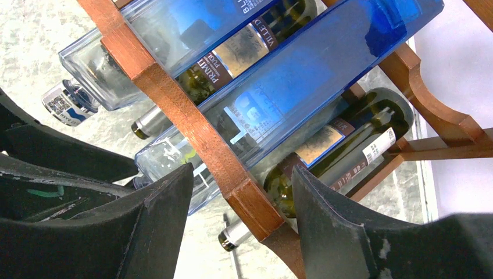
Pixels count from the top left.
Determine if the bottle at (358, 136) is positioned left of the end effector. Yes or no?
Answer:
no
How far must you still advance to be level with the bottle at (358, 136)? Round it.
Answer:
That'd be 12 centimetres.
